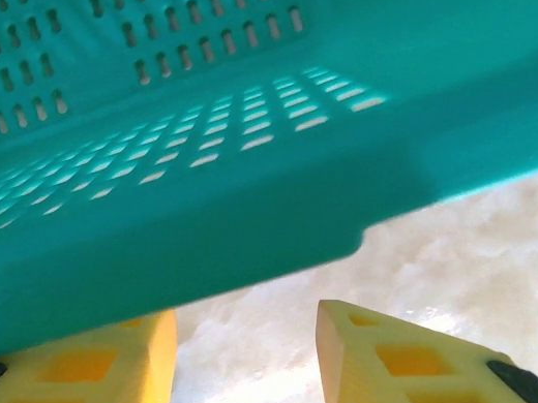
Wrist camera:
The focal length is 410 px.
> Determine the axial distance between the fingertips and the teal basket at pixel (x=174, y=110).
About 8.4 cm, forward only.
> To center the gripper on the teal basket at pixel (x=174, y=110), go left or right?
Hmm, left.
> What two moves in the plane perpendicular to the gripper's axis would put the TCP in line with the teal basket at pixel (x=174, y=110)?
You'd move 2.8 cm left and 2.3 cm up.
